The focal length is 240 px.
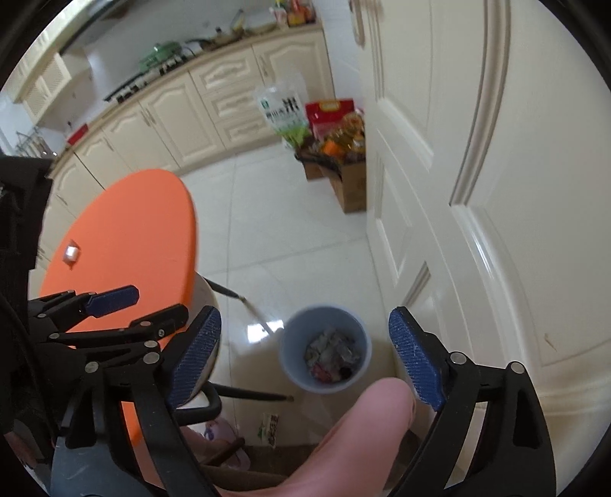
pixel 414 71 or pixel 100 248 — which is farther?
pixel 100 248

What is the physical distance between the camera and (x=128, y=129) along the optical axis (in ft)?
3.676

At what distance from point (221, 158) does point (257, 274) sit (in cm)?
98.7

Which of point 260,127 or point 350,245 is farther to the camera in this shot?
point 260,127

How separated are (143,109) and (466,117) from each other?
1657mm

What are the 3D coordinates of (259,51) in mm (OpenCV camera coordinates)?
(-241, -1075, 954)

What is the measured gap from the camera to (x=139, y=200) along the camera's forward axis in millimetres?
321

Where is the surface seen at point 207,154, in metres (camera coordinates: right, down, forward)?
(-0.675, -0.650, 1.477)

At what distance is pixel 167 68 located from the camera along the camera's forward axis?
101.9 cm

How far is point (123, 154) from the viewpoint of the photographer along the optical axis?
125.5 cm

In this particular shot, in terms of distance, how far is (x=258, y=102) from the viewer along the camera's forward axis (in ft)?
3.892

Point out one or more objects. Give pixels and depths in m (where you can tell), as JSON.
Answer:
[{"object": "small packet", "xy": [270, 424], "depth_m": 0.654}, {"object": "pink-clothed knee", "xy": [367, 421]}, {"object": "round stool", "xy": [143, 239], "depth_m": 0.265}]

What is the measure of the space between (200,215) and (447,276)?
1.317 metres

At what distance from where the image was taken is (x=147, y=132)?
1.196 meters

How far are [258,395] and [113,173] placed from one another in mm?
1850

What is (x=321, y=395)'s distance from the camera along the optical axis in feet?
2.326

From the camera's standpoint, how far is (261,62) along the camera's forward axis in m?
1.012

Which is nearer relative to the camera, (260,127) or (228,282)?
(228,282)
